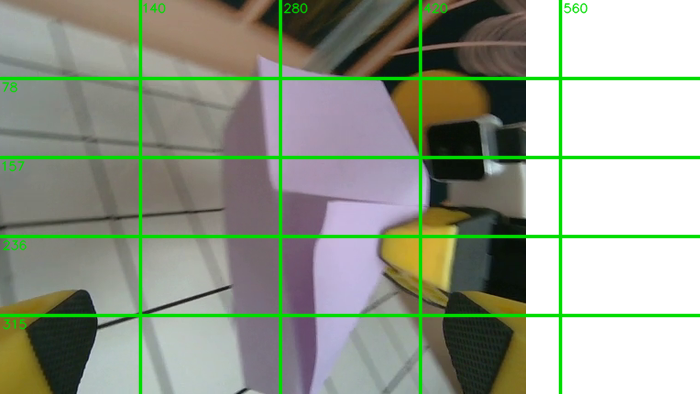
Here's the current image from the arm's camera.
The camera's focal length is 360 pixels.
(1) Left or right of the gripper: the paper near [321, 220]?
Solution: Right.
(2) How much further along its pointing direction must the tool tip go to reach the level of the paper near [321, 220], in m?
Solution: ~0.076 m.
